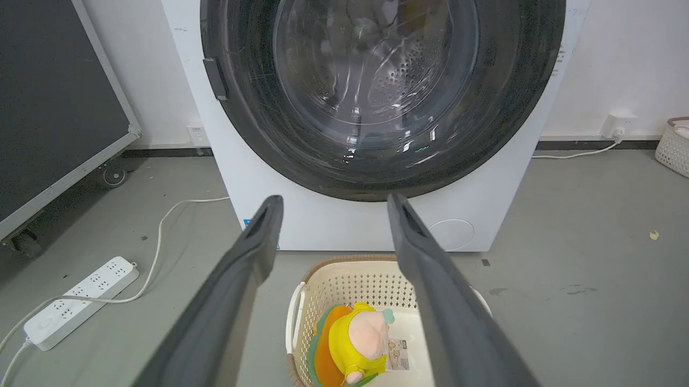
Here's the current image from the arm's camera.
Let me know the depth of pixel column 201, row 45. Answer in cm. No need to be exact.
Roughly 39 cm.
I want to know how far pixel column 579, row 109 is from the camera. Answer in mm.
The camera is 940 mm from pixel column 579, row 109.
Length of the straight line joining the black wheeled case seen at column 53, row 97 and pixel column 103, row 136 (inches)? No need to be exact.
8 in
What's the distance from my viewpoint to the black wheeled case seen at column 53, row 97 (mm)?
It's 741 mm away.
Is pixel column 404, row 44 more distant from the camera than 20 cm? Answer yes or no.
yes
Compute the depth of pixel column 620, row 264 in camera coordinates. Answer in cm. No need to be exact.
Maybe 62 cm.
